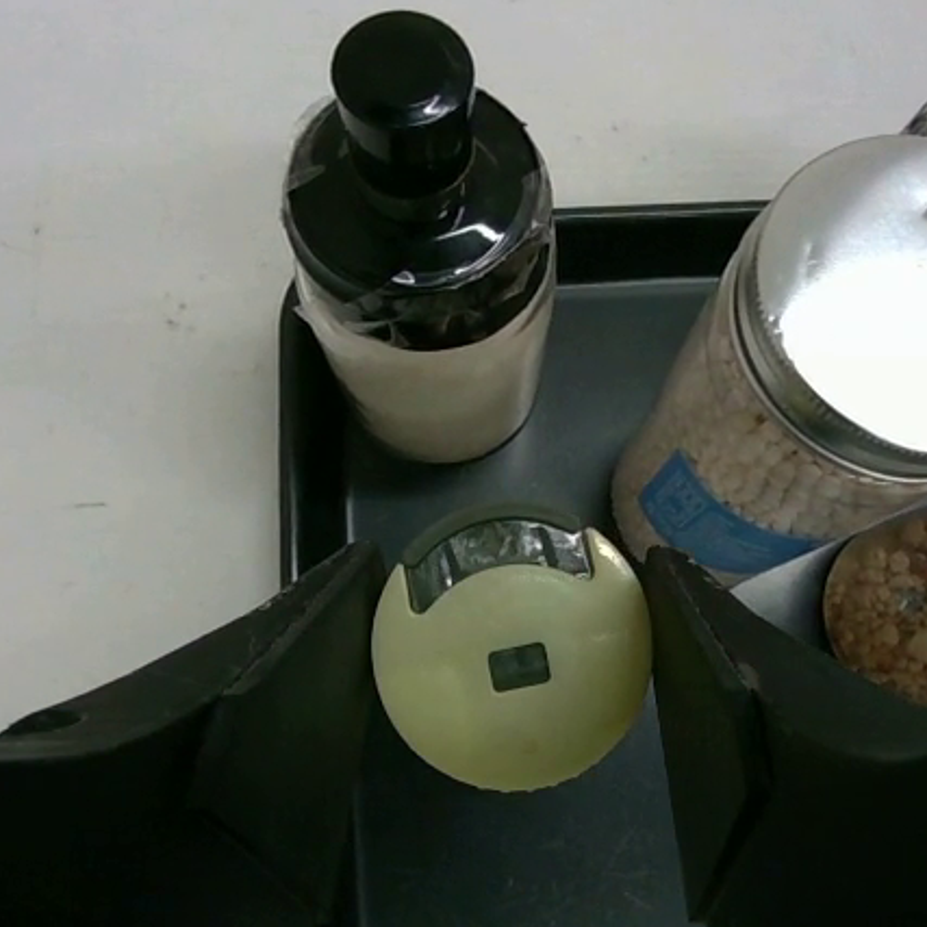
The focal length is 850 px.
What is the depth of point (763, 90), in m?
0.324
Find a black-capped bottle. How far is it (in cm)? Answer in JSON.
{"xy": [417, 265], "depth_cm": 17.2}
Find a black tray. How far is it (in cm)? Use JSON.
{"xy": [307, 428], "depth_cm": 25.6}
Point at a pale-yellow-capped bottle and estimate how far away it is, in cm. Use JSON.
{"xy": [511, 648], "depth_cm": 13.9}
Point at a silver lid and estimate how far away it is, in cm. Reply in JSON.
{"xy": [882, 352], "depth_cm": 13.1}
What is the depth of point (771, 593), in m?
0.272
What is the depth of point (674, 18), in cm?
33.0
